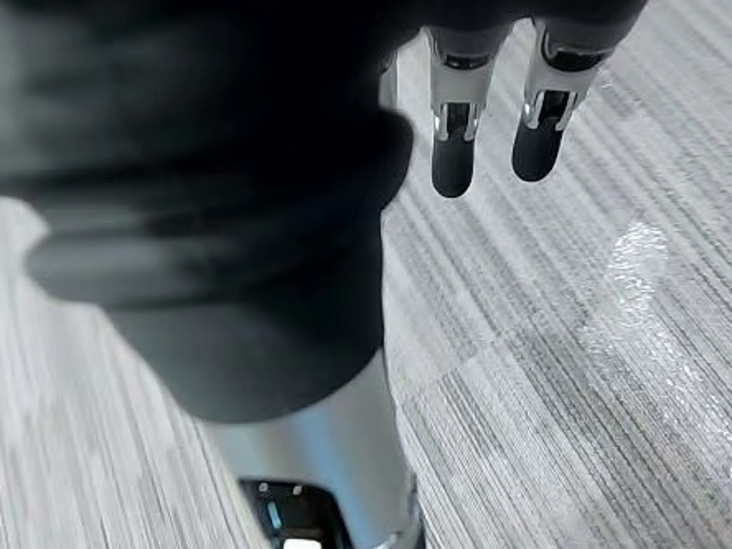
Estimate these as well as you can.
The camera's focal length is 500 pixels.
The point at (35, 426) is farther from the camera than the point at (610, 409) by 58.8 cm.
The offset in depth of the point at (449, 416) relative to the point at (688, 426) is 10.6 cm.
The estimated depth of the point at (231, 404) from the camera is 6.4 cm.
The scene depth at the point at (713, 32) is 56.0 cm.
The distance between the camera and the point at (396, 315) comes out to 66.2 cm.
